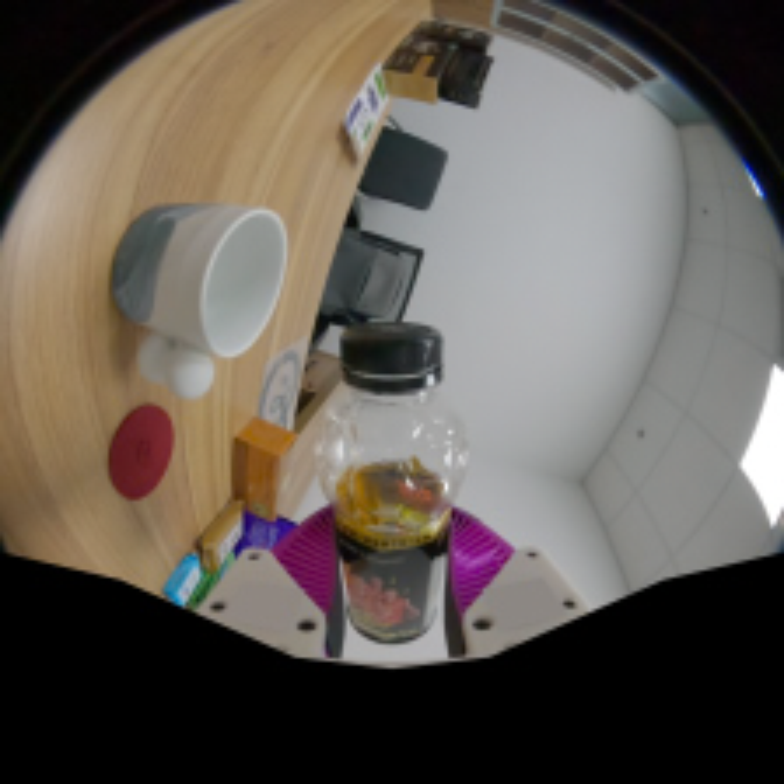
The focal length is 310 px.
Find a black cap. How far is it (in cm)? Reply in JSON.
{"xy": [393, 355], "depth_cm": 9.1}
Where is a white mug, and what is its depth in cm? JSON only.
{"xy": [204, 274], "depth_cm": 10.9}
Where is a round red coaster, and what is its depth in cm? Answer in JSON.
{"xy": [141, 446], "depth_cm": 19.0}
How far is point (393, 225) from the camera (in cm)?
141.3
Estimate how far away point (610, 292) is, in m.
1.405
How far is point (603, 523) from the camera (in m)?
1.529
